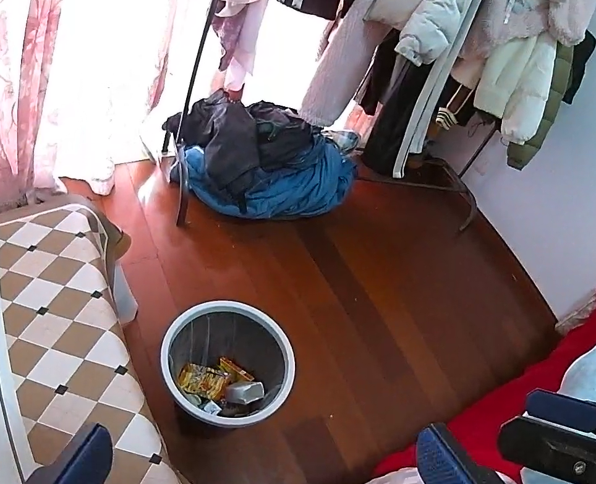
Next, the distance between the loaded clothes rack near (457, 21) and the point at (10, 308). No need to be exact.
44 in
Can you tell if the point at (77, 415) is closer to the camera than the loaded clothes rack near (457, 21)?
yep
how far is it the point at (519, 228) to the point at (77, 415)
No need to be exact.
75 in
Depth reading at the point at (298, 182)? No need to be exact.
48 in
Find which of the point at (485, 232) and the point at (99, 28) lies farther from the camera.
the point at (485, 232)
